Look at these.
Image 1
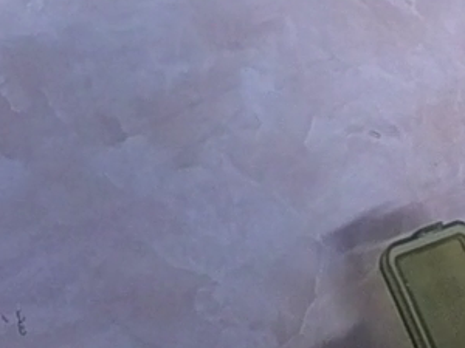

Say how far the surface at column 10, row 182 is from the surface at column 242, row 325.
approx. 6.5cm

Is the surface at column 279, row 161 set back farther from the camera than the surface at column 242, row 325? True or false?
true

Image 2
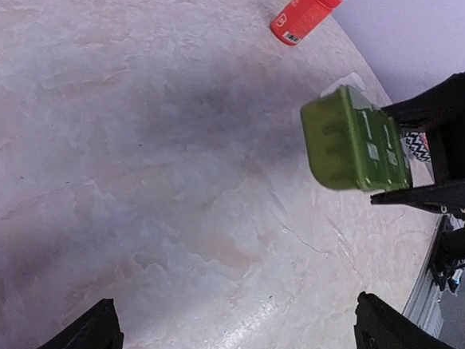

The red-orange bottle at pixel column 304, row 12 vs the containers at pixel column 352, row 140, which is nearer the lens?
the containers

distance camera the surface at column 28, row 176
approx. 15.0cm

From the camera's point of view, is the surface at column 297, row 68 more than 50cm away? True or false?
false

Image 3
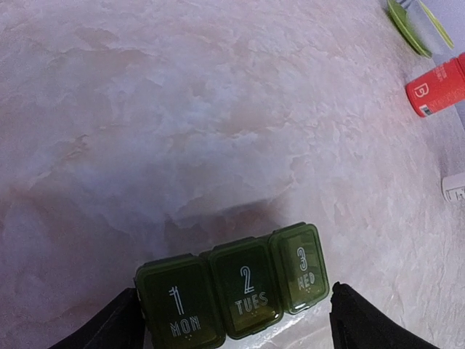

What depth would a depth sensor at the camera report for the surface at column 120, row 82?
approx. 12.4cm

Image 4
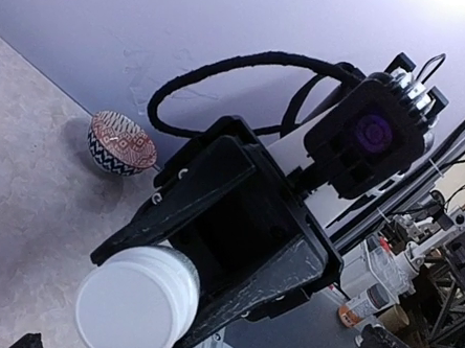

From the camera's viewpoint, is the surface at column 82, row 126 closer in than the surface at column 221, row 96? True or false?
true

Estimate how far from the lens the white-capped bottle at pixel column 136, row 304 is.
approx. 8.5cm

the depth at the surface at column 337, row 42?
approx. 61.0cm

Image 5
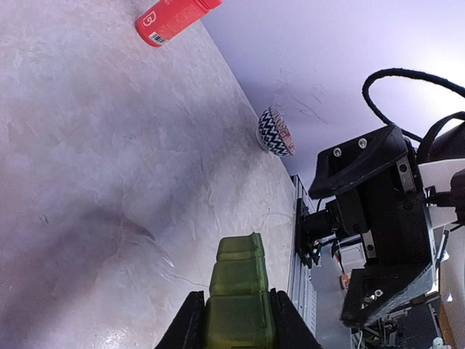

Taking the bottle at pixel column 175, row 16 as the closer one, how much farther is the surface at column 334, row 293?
approx. 36.9cm

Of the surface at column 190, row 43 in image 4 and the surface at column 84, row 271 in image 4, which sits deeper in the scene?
the surface at column 190, row 43 in image 4

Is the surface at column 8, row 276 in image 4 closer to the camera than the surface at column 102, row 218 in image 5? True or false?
false

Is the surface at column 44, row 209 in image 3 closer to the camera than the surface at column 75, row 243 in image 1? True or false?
true

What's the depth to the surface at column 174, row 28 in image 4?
approx. 62.0cm

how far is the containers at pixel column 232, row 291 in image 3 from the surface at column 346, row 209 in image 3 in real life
approx. 11.0cm

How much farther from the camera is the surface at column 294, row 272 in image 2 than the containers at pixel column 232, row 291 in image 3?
13.8cm

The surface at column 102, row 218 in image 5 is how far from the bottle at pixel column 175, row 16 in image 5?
approx. 24.8cm

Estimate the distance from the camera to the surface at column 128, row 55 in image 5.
approx. 24.8cm

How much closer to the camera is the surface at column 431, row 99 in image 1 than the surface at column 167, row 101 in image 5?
11.6cm

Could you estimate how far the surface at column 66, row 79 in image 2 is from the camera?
approx. 18.7cm

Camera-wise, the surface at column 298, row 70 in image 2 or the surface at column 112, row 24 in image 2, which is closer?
the surface at column 112, row 24 in image 2

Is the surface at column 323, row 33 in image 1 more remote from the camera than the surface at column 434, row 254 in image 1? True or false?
true

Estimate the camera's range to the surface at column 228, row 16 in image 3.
approx. 17.0cm

